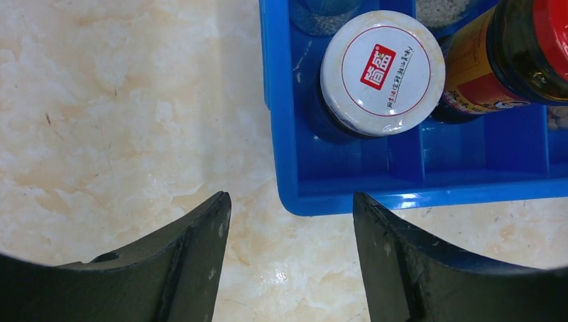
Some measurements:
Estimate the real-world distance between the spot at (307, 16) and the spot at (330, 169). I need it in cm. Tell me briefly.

The estimated distance from the spot at (330, 169) to the spot at (307, 16) is 11.5cm.

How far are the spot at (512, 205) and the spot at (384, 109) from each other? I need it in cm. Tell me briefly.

The 3D distance between the spot at (512, 205) and the spot at (384, 109) comes to 19.4cm.

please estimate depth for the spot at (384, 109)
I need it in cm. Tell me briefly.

The distance from the camera to the spot at (384, 109) is 14.9cm.

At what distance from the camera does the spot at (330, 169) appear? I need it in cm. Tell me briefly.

The estimated depth of the spot at (330, 169) from the camera is 24.7cm.

